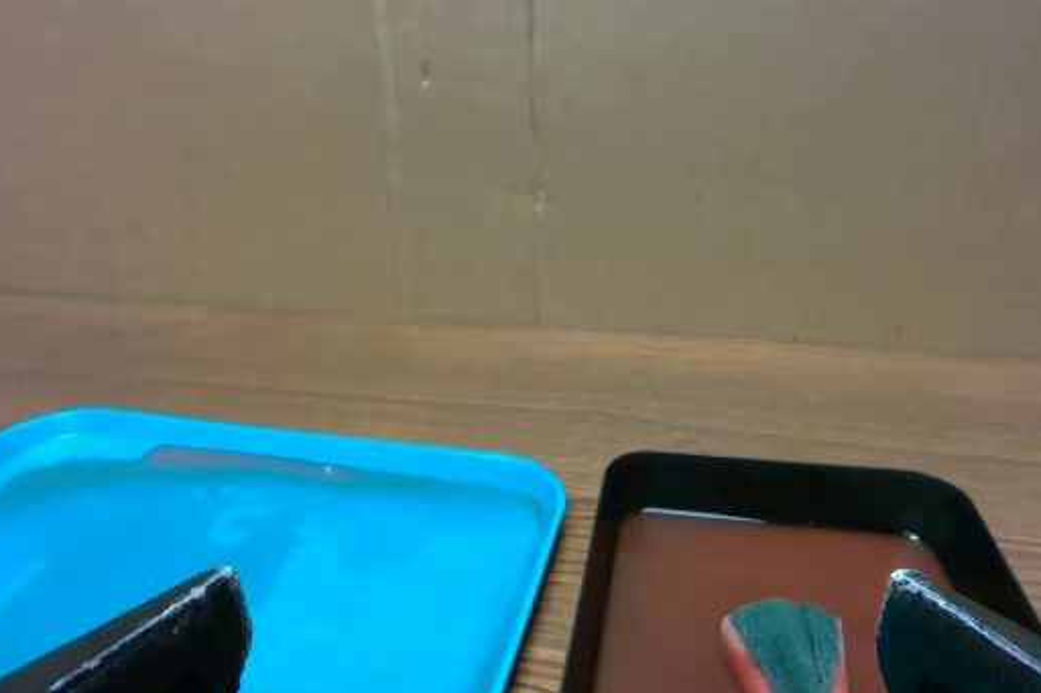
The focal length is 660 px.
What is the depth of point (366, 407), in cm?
52.0
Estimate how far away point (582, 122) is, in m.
0.57
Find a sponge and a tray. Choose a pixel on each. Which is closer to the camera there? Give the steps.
Sponge: pixel (779, 633), depth ≈ 27.3 cm
Tray: pixel (383, 537), depth ≈ 37.5 cm
Comparison: 27.3 < 37.5
Closer to the camera: sponge
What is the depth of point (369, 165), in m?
0.63
